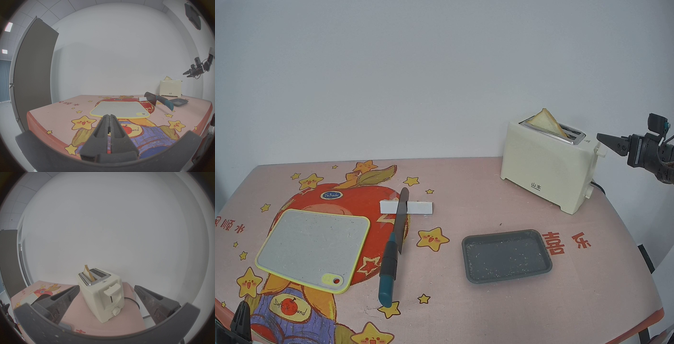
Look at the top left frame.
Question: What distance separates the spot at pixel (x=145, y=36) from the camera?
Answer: The spot at pixel (x=145, y=36) sits about 0.490 m away.

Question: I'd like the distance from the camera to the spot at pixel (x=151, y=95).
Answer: The depth is 0.308 m.

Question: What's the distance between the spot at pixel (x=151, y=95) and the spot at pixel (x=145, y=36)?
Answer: Looks like 0.693 m.

